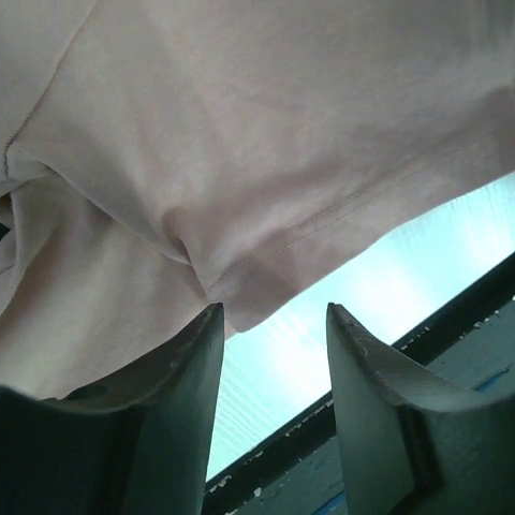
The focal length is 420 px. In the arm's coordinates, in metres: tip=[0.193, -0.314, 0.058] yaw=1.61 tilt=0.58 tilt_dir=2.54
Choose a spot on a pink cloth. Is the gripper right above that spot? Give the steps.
Pink cloth: pixel (179, 156)
Spot straight below the gripper: (251, 278)
Error right in the picture: about -0.022 m
Error up in the picture: about 0.048 m
Picture right, in the arm's axes = (cos(yaw), sin(yaw)) = (cos(1.61), sin(1.61)) = (-0.039, 0.999)
Picture up, in the arm's axes = (-sin(yaw), cos(yaw)) = (-0.999, -0.039)
Move = error right * picture right + error up * picture up = -0.022 * (-0.039, 0.999) + 0.048 * (-0.999, -0.039) = (-0.047, -0.024) m
Goal = tip + move = (0.193, -0.314) + (-0.047, -0.024) = (0.146, -0.338) m
Length of the move = sqrt((-0.047)^2 + (-0.024)^2) = 0.053 m
Lined up (within 0.02 m)? 0.053 >= 0.02, so no
